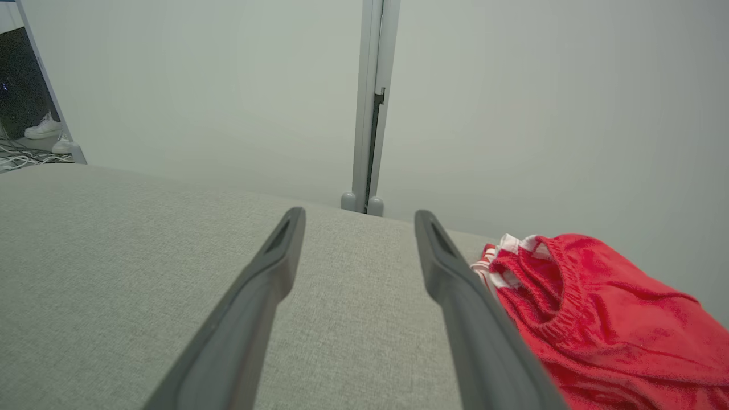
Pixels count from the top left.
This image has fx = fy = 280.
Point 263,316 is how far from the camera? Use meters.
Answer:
Close to 0.068 meters.
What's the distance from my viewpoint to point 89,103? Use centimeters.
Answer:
The camera is 77.1 centimeters from point 89,103.
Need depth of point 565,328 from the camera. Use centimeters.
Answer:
Estimated at 18.5 centimeters.
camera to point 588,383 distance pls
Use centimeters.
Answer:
About 18.0 centimeters from the camera.
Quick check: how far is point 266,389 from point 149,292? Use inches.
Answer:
I get 5.8 inches.
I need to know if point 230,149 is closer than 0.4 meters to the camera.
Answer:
No
